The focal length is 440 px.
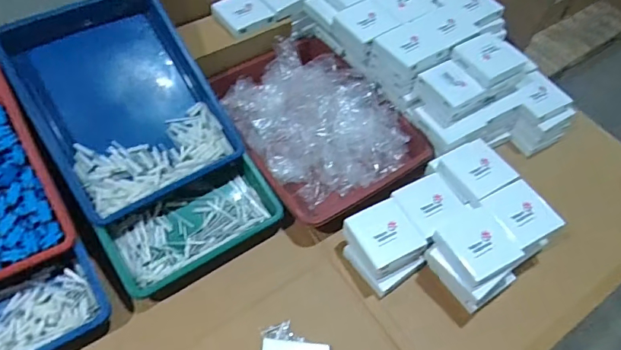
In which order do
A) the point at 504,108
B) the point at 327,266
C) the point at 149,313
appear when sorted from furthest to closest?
the point at 504,108, the point at 327,266, the point at 149,313

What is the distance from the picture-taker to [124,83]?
0.673 metres

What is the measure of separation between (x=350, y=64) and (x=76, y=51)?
0.454 meters

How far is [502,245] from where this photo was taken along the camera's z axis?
0.578 meters

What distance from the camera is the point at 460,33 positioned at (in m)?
0.726

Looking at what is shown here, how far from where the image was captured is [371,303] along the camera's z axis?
614mm

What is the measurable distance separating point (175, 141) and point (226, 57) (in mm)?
210

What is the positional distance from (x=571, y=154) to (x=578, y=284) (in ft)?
0.700

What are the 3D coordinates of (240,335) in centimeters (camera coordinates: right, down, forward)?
(-9.6, 22.1, 60.5)

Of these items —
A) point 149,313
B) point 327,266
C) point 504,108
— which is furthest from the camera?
point 504,108

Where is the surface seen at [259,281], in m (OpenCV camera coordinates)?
(-0.074, 0.156, 0.643)

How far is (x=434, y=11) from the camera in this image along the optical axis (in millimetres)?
756

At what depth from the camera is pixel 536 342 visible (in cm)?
59.8

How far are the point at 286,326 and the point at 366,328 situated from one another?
111 mm

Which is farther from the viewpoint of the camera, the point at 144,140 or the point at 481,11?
the point at 481,11

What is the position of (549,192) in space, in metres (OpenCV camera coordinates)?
(0.406, 0.029, 0.747)

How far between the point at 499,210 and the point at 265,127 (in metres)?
0.384

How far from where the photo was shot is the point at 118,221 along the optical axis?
623mm

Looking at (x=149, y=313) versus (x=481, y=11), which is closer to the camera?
(x=149, y=313)

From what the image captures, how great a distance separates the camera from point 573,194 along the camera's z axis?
0.721 m

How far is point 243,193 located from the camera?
2.236 feet

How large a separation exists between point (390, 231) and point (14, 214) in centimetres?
50.1
